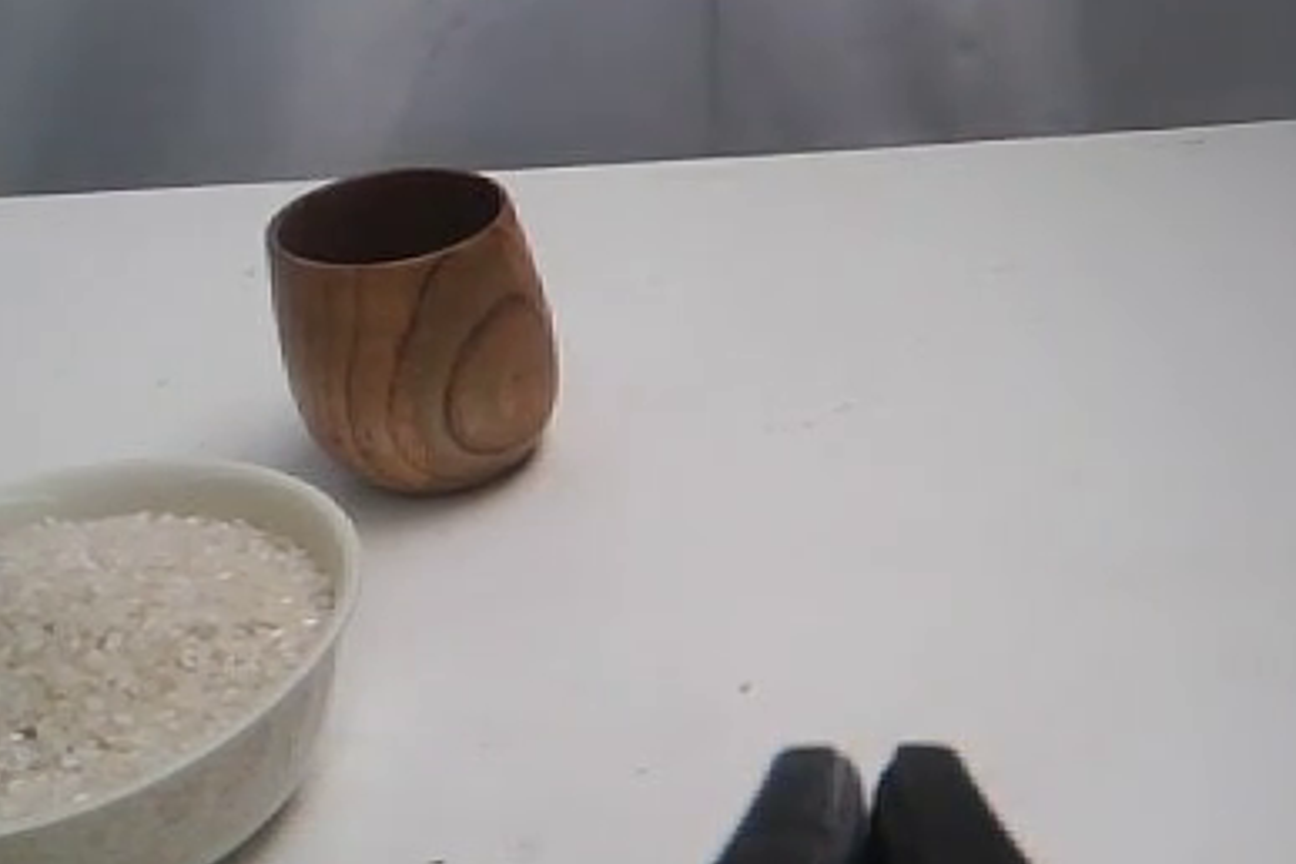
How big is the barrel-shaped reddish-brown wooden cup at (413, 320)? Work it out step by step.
Real size ~ 10.1 cm
Edge pixels: (379, 171), (453, 491)
Size in the image = sqrt((453 - 379)**2 + (491 - 171)**2) = 328 px
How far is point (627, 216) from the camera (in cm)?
64.5
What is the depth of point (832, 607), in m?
0.431
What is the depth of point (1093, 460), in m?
0.486
